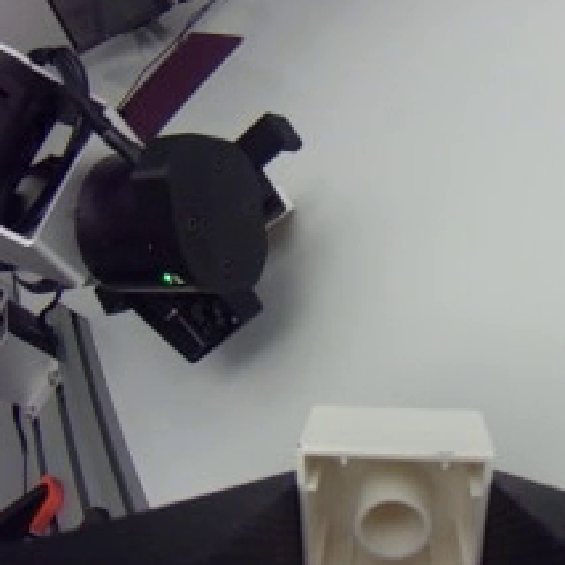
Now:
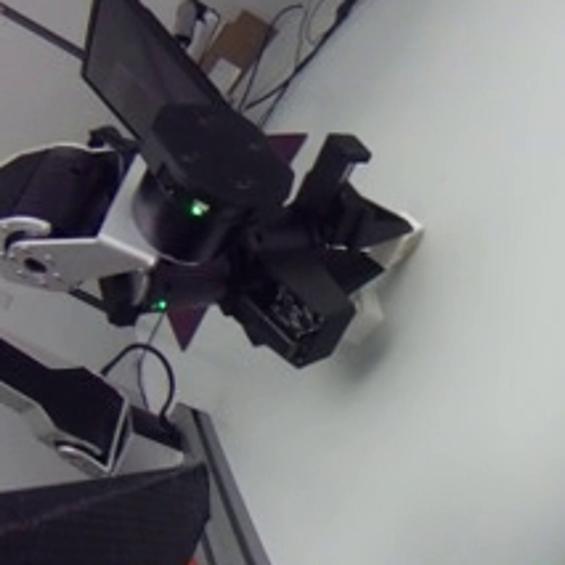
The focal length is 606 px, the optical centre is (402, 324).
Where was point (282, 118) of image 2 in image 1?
[214, 19]
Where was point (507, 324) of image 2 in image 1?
[464, 283]
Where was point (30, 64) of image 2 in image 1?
out of view
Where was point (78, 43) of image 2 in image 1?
out of view
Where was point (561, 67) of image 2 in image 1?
[555, 27]
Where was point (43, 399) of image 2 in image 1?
out of view
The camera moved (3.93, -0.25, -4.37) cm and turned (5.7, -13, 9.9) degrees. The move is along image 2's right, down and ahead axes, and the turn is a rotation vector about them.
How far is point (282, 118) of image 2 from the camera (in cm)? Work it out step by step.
In image 1: (214, 19)
Lens distortion: too large to triangulate
Depth by eye ≈ 97.5 cm
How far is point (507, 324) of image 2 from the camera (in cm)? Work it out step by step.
In image 1: (464, 283)
Lens distortion: small
Without the rotation = (464, 283) rotated by (-5.7, 13, -9.9) degrees = (605, 320)
Shift in x = 605 − 507 = 98 px
Pixels from centre = 605 − 402 = 203 px
Depth = (focal length × move right − pixels from centre × move ahead) ÷ shift = (606 × 3.93 − 203 × (-4.37)) ÷ 98 = (2381.58 − (-887.11)) ÷ 98 = 3268.69 ÷ 98 = 33.4 cm
